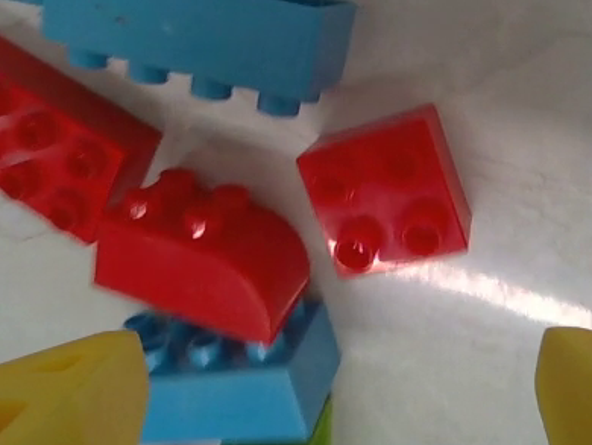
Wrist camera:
The sideways correction needed to align the end effector with the red curved brick at column 201, row 248 is 3 cm to the left.
Measured sideways from the fingers, the position of the red square brick at column 386, row 187 is 1 cm to the right.
By my estimate, the red square brick at column 386, row 187 is 13 cm from the camera.
The remaining forward travel before the fingers are even with the red curved brick at column 201, row 248 is 4 cm.
